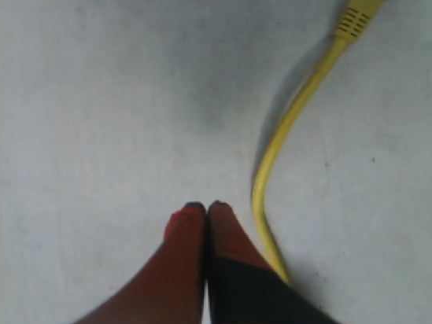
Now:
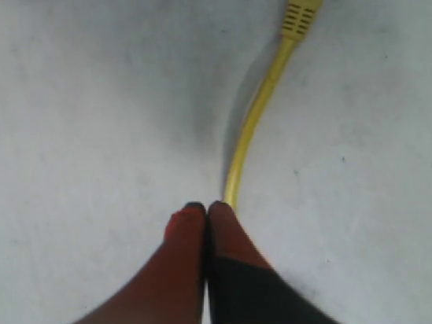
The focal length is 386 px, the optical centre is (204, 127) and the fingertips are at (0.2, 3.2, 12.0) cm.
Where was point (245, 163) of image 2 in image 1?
[280, 154]
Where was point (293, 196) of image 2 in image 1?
[321, 187]
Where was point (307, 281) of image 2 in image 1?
[320, 270]
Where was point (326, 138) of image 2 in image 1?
[361, 137]
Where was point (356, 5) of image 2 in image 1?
[408, 19]
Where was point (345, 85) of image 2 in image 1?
[386, 91]
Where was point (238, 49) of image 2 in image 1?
[290, 42]
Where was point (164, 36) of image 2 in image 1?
[220, 21]
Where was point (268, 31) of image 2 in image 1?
[322, 30]
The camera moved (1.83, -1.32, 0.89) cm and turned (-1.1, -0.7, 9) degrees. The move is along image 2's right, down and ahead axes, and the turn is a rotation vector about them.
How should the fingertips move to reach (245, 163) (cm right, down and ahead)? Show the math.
Match in image 1: (280, 154)
Lens distortion: small
Without the rotation = (280, 154) rotated by (1.1, 0.7, -9) degrees = (288, 134)
Parallax in x = 288 - 245 = 43 px
Pixels from centre = 288 - 204 = 84 px
Depth = (focal length · move right - pixels from centre · move ahead) / parallax = (386 · 1.83 - 84 · 0.89) / 43 = (706.38 - 74.76) / 43 = 631.62 / 43 = 14.7 cm
Right of the camera = (x - centre x) · depth / focal length = (245 - 204) · 14.7 / 386 = 1.6 cm
Down from the camera = (y - centre y) · depth / focal length = (163 - 127) · 14.7 / 386 = 1.4 cm
From the fingertips = (right, down, depth) - fingertips = (1.6, 1.4, 14.7) - (0.2, 3.2, 12.0) = (1.4, -1.8, 2.7) cm
Is that point where the fingertips would close? no
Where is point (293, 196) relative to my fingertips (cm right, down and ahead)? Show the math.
Match in image 1: (321, 187)
Lens distortion: small
Without the rotation = (321, 187) rotated by (1.1, 0.7, -9) degrees = (333, 160)
Parallax in x = 333 - 293 = 40 px
Pixels from centre = 333 - 204 = 129 px
Depth = (focal length · move right - pixels from centre · move ahead) / parallax = (386 · 1.83 - 129 · 0.89) / 40 = (706.38 - 114.81) / 40 = 591.57 / 40 = 14.8 cm
Right of the camera = (x - centre x) · depth / focal length = (293 - 204) · 14.8 / 386 = 3.4 cm
Down from the camera = (y - centre y) · depth / focal length = (196 - 127) · 14.8 / 386 = 2.6 cm
From the fingertips = (right, down, depth) - fingertips = (3.4, 2.6, 14.8) - (0.2, 3.2, 12.0) = (3.2, -0.6, 2.8) cm
Is that point where the fingertips would close? no
